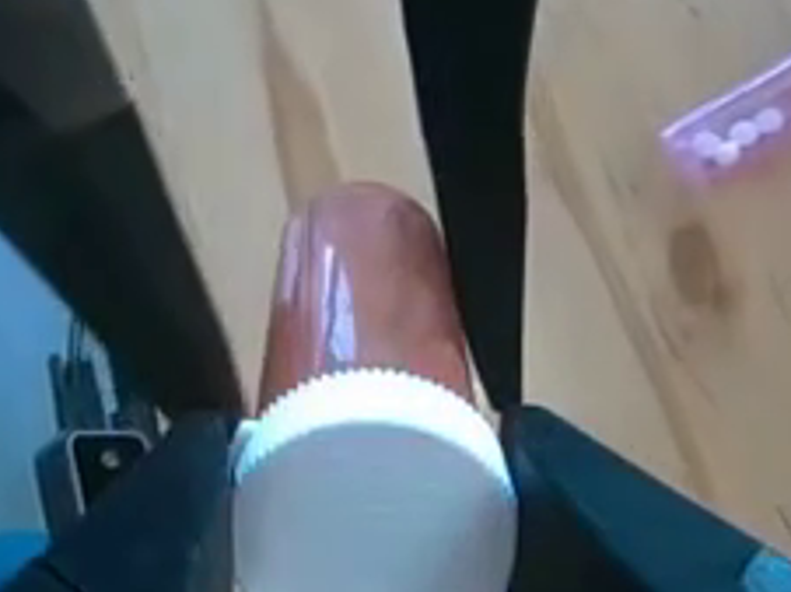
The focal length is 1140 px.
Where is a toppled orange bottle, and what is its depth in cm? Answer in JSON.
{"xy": [369, 460], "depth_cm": 9.6}
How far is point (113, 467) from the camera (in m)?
0.497
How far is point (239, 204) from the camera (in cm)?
50.3
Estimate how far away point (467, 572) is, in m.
0.098
